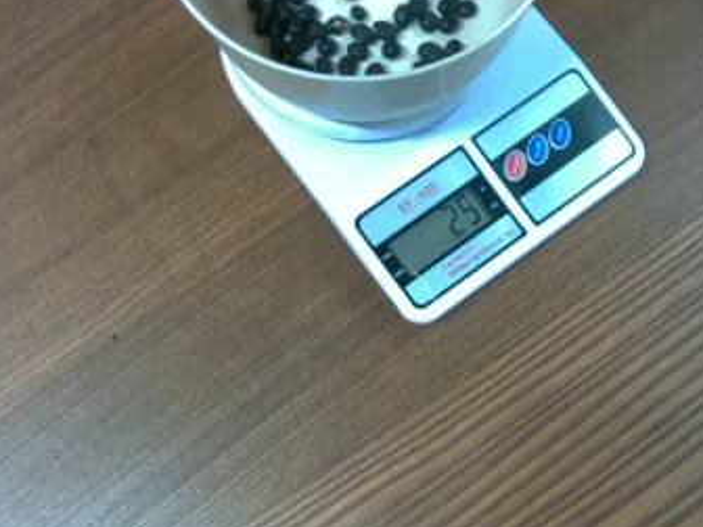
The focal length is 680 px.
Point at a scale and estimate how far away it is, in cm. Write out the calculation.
Position in the image: (448, 189)
Endpoints: (317, 200), (550, 25)
Size in pixels = √((550 − 317)² + (200 − 25)²) = 291 px
Physical size ≈ 15.0 cm
Depth = focal length × physical size / size in pixels = 680 × 15.0 / 291 = 35.1 cm
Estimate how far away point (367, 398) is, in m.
0.336
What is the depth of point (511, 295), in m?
0.345
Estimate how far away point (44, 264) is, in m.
0.346
